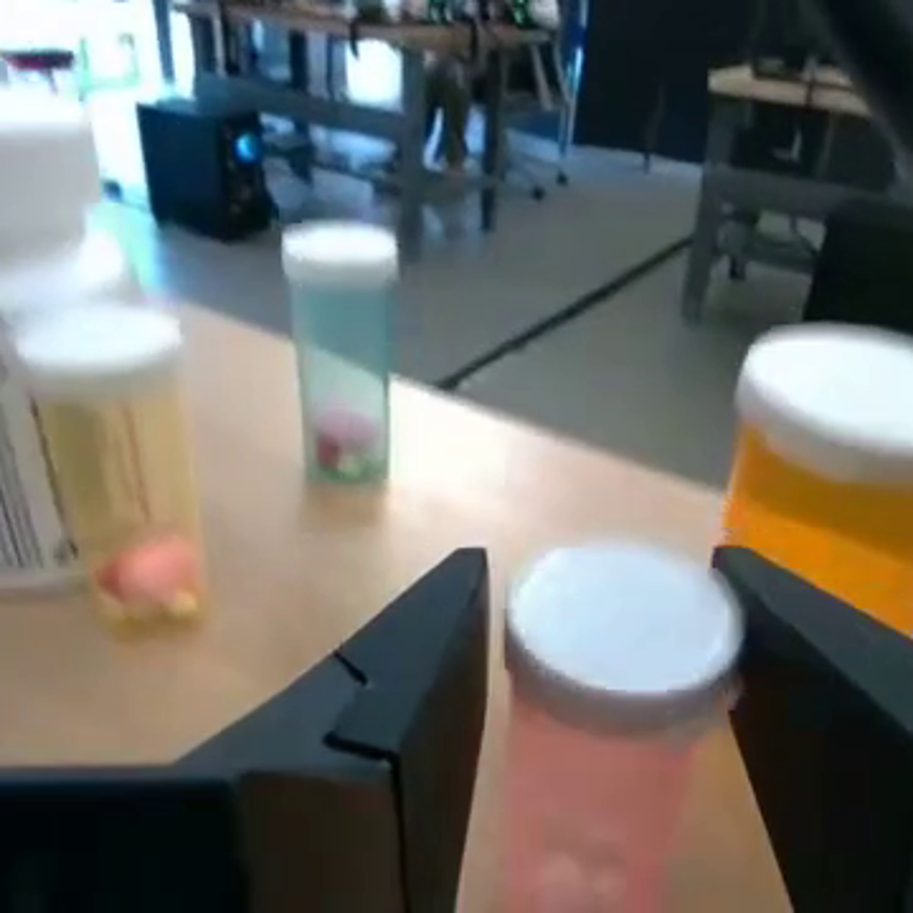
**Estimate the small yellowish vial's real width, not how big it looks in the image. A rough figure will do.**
1 inch

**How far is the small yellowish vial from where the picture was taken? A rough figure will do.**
5 inches

